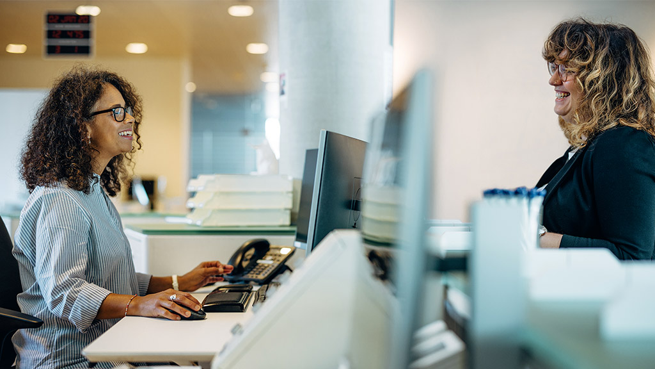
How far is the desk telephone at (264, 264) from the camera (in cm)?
206.1
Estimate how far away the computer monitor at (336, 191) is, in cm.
141.3
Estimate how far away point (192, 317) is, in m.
1.443
